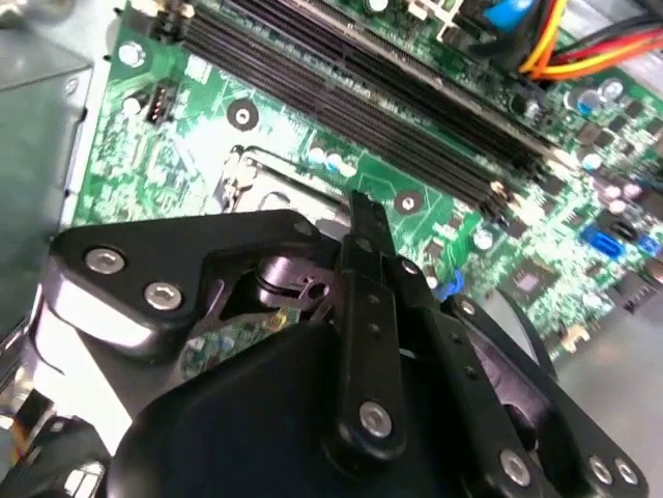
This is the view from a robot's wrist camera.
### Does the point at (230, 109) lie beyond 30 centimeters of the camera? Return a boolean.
False

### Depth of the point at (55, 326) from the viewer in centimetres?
6.9

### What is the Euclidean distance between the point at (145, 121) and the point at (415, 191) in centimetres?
10.7

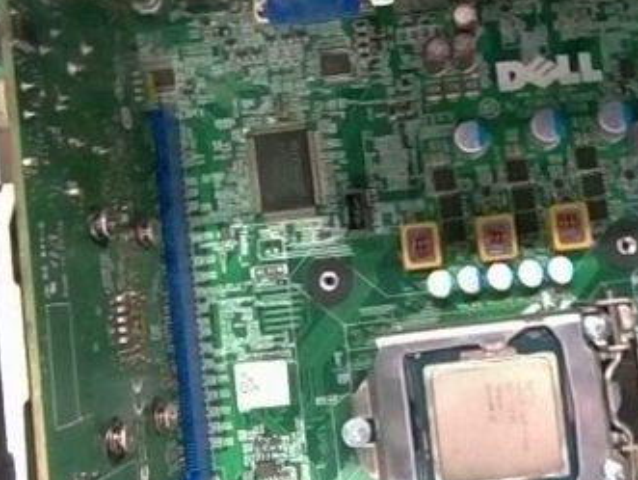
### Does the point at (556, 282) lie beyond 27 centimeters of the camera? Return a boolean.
False

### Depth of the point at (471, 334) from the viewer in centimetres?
18.5

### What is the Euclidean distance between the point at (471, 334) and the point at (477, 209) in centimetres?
3.2

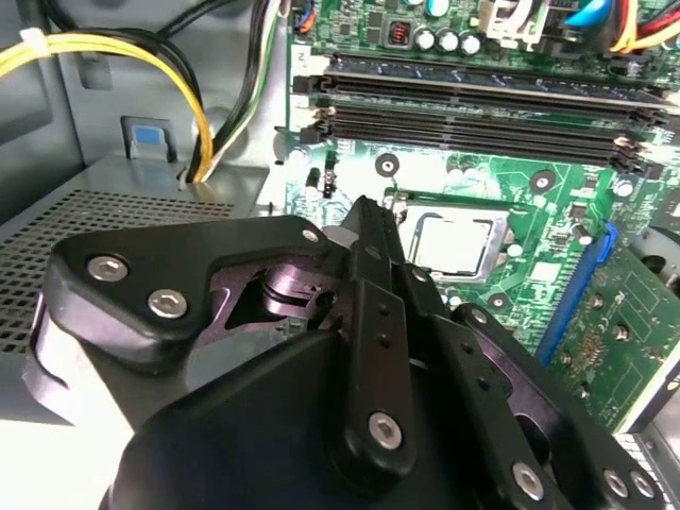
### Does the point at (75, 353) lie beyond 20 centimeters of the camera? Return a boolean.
False

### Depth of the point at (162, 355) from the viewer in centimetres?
6.7

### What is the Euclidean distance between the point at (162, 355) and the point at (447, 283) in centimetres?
19.2

